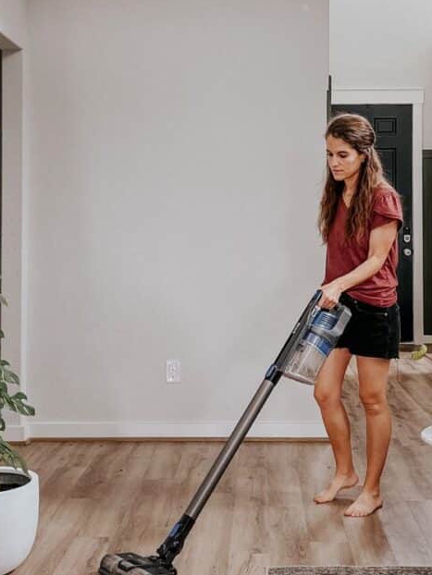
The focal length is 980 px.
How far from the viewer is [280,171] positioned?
190 inches

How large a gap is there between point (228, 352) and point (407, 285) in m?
3.82

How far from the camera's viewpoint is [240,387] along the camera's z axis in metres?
4.91

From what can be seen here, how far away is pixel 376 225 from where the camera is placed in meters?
3.55

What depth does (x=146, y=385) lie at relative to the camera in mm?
4954

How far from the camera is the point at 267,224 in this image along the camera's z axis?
4.84m

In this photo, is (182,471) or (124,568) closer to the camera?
(124,568)

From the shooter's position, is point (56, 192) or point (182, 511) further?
point (56, 192)

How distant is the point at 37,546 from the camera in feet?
10.8

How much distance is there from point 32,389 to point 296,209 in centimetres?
158

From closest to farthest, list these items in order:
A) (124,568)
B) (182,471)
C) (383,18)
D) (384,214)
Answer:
1. (124,568)
2. (384,214)
3. (182,471)
4. (383,18)

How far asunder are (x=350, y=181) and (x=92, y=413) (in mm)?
2036

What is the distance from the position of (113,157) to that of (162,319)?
2.75 ft

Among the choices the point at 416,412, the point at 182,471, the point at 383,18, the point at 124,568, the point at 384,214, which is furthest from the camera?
the point at 383,18

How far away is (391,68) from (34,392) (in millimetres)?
4819

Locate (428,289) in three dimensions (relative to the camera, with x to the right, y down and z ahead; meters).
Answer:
(1.85, 0.02, 8.41)

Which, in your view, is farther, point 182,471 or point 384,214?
point 182,471

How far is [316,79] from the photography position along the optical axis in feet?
15.6

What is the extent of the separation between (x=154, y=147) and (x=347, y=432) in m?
1.83

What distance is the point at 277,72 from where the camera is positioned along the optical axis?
477 cm

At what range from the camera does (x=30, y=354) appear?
16.3 feet

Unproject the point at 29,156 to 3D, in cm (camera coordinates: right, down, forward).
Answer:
(-92, -65, 489)

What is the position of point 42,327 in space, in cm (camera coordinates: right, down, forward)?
(-85, 19, 497)
